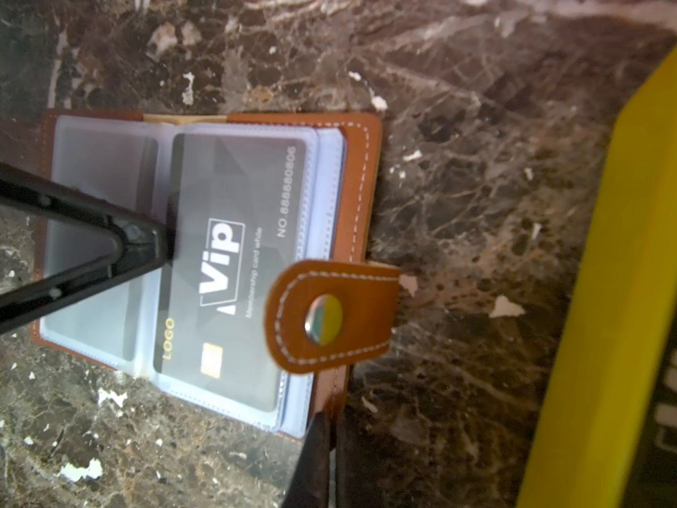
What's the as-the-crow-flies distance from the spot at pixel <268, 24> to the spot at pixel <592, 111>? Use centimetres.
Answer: 10.7 cm
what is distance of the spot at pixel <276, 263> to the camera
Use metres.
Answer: 0.093 m
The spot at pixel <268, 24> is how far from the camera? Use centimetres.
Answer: 10.7 cm
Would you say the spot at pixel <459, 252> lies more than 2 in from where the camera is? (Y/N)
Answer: Y
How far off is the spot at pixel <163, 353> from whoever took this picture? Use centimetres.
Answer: 10.6 cm
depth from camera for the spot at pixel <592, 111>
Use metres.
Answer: 0.078 m
